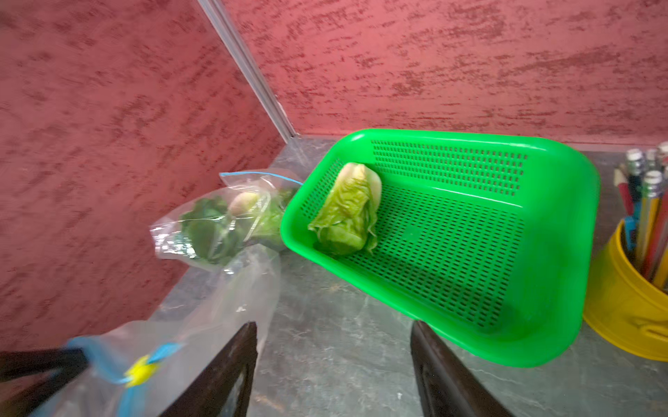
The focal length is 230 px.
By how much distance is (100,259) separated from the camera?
49.2cm

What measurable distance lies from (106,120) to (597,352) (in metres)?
0.810

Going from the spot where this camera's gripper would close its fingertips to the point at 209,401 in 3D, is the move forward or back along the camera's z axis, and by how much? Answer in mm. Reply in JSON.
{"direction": "back", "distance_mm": 34}

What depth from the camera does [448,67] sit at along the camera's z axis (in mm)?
412

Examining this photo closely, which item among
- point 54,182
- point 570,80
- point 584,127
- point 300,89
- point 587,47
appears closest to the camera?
point 587,47

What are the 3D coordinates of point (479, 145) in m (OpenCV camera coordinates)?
(0.220, -0.080, 0.342)

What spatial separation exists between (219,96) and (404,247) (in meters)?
0.583

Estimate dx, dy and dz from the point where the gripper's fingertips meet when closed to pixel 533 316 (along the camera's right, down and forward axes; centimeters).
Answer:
(20.9, 5.7, 14.5)

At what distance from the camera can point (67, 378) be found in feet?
0.570

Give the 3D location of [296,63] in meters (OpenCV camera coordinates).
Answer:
(-0.081, -0.325, 0.578)

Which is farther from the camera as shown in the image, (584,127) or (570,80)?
(584,127)

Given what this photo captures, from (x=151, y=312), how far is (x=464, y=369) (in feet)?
2.420

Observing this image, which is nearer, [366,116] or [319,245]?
[319,245]

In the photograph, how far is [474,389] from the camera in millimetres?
65

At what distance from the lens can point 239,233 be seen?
39.9 cm

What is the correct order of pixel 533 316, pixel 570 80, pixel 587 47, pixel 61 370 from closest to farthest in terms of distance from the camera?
pixel 61 370 < pixel 533 316 < pixel 587 47 < pixel 570 80

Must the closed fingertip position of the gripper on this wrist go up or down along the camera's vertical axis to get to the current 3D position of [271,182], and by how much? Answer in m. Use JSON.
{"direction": "up", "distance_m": 0.086}

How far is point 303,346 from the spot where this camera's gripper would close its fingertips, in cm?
31.5

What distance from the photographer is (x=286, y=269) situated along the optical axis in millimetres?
467

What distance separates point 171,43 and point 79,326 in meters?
0.597

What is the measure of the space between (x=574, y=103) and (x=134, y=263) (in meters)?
0.890

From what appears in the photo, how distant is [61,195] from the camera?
433 millimetres

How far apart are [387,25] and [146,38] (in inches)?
19.31

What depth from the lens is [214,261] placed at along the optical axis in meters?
0.390

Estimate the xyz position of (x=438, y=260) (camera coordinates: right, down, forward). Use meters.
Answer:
(0.165, 0.079, 0.355)

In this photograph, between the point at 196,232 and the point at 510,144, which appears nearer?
the point at 510,144

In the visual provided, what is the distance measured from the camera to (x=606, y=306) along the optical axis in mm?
225
